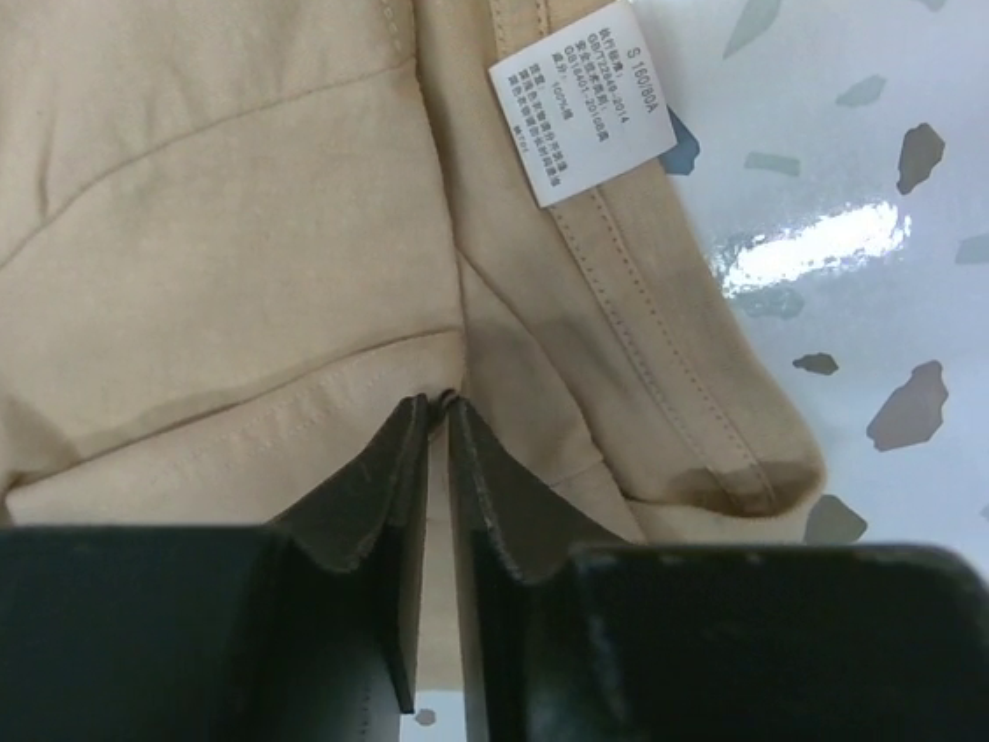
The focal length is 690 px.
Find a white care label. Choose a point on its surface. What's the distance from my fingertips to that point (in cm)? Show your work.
Where the fingertips would meet: at (435, 415), depth ≈ 14.9 cm
White care label: at (577, 127), depth ≈ 13.8 cm
Ahead = object depth − fingertip depth = 13.8 − 14.9 = -1.1 cm
Right of the fingertips ≈ 2.9 cm
Down from the fingertips ≈ -5.9 cm
Total distance = √(ahead² + right² + down²) = √((-1.1)² + 2.9² + (-5.9)²) = 6.7 cm
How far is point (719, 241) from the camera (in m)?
0.147
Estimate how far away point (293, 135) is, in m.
0.151
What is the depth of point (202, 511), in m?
0.191
